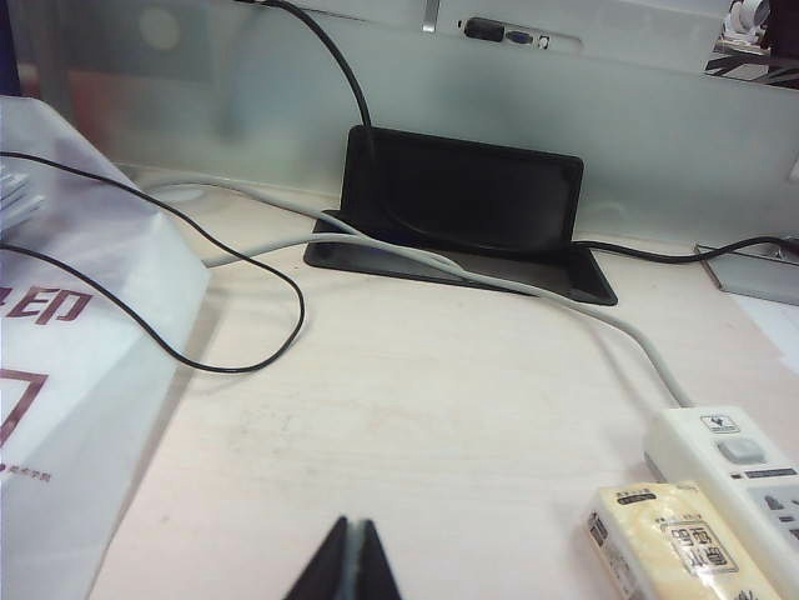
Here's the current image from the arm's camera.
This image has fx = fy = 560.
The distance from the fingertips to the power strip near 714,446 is 255 millimeters.
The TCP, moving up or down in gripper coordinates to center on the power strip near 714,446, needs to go 124 millimeters down.
